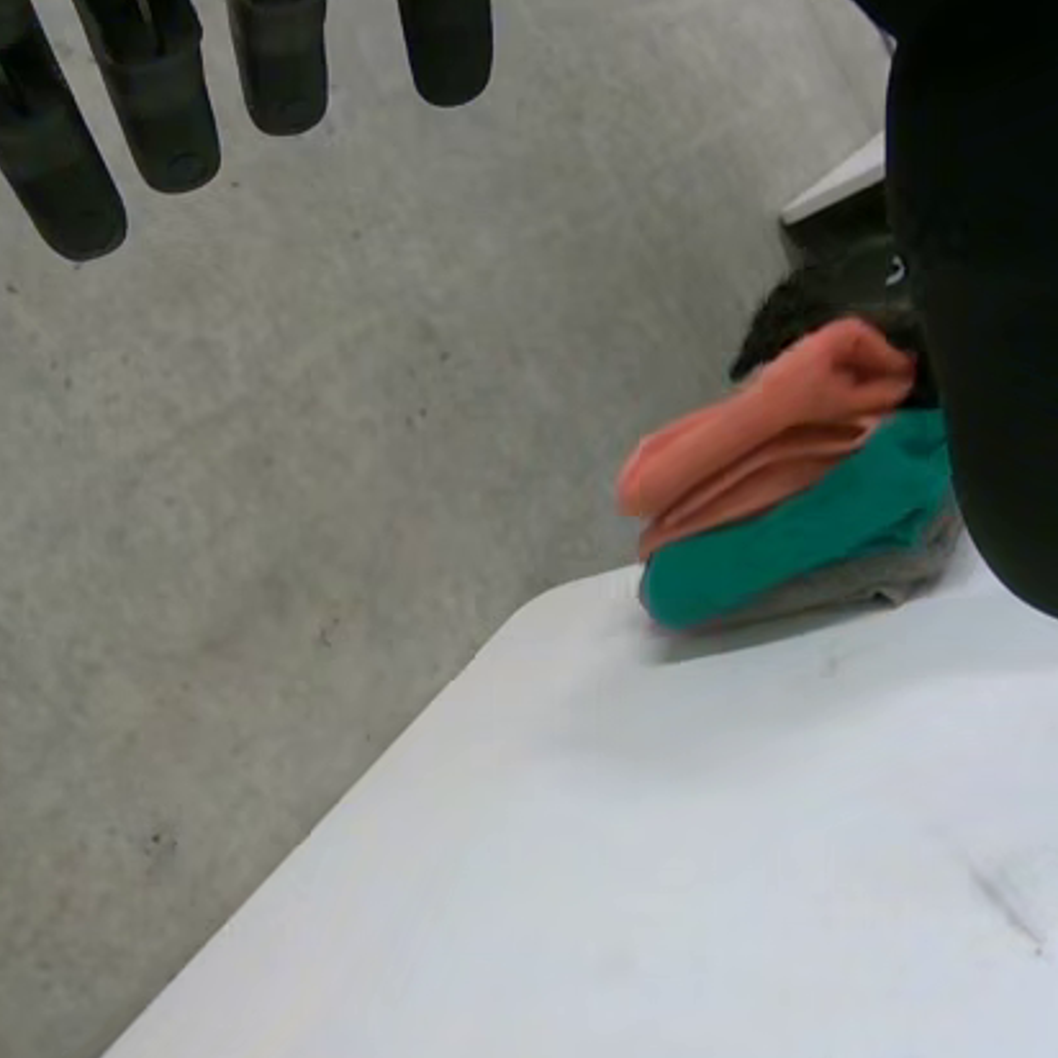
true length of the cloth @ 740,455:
19.1 centimetres
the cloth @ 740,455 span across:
6.7 centimetres
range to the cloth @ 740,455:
60.2 centimetres
